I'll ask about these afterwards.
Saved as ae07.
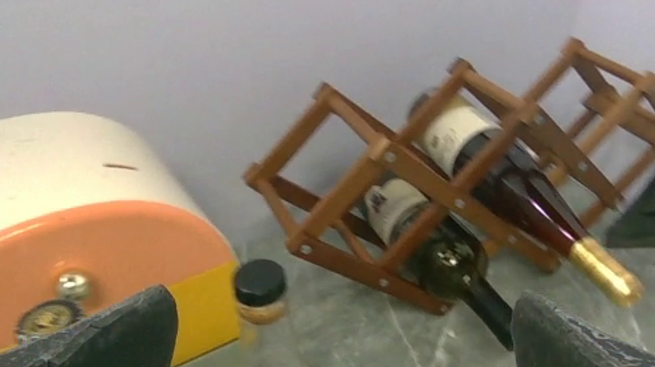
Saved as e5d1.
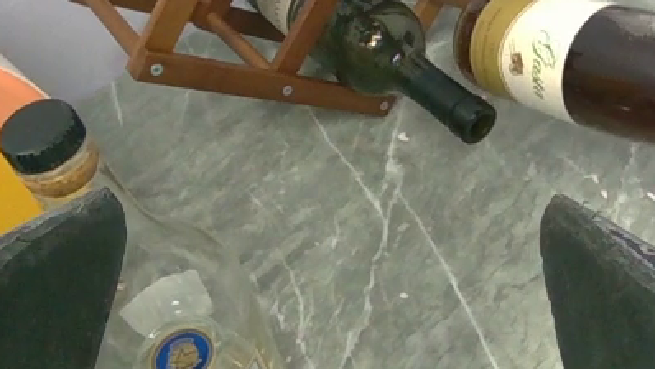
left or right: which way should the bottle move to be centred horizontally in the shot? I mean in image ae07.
left
